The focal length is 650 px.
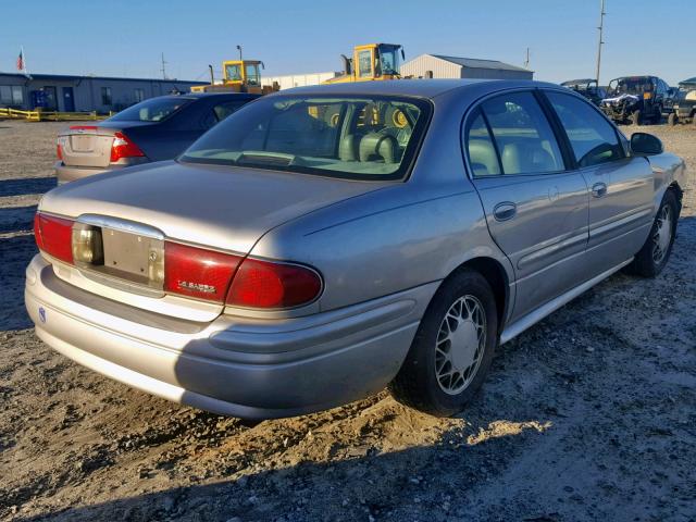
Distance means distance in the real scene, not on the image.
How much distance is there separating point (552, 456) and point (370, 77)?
1946cm

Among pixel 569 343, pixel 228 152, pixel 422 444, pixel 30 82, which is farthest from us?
pixel 30 82

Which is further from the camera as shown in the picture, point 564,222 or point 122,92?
point 122,92

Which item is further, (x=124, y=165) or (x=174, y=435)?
(x=124, y=165)

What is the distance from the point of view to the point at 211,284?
7.43 feet

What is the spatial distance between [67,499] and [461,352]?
5.74 feet

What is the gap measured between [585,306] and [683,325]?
0.63 meters

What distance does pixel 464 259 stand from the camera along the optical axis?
2.83 meters

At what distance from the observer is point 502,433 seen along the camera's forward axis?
2938 mm

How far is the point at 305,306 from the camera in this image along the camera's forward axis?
7.30 ft

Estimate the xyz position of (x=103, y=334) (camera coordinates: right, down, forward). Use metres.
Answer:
(-0.95, 0.29, 2.52)

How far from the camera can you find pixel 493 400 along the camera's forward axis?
3.24 meters

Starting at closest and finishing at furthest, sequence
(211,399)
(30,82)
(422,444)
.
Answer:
(211,399) → (422,444) → (30,82)

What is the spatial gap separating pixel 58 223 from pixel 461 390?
6.50ft

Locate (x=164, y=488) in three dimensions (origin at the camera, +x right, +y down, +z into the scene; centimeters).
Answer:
(-70, 87, 247)

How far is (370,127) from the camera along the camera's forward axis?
3186 millimetres

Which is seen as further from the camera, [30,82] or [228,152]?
[30,82]

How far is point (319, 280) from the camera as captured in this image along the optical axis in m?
2.23

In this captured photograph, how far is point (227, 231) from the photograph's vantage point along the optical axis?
2.25 meters

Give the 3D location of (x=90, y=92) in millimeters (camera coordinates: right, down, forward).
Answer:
(-22257, -14540, 55844)

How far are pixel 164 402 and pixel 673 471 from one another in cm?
231

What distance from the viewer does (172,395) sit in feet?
7.91

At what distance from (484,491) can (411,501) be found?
0.30 m
